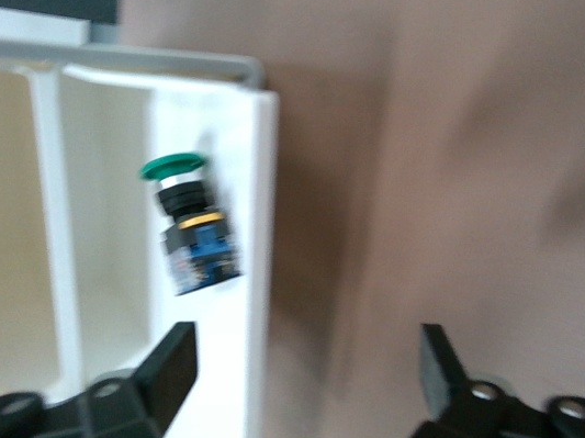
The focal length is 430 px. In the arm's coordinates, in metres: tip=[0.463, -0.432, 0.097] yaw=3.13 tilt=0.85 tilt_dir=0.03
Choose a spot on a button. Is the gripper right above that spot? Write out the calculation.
Button: at (191, 224)
Spot straight below the gripper: (455, 288)
Offset right in the image ≈ -0.118 m
Offset up in the image ≈ 0.033 m
Image right, in the arm's axes = (cos(yaw), sin(yaw)) = (cos(3.13), sin(3.13)) = (-1.000, 0.012)
Image up, in the arm's axes = (-sin(yaw), cos(yaw)) = (-0.012, -1.000)
Move = offset right * image right + offset up * image up = -0.118 * (-1.000, 0.012) + 0.033 * (-0.012, -1.000) = (0.118, -0.034) m
New position = tip + move = (0.463, -0.432) + (0.118, -0.034) = (0.581, -0.466) m
Length of the move = sqrt(0.118^2 + (-0.034)^2) = 0.123 m
Lined up (within 0.02 m)? 0.123 >= 0.02, so no
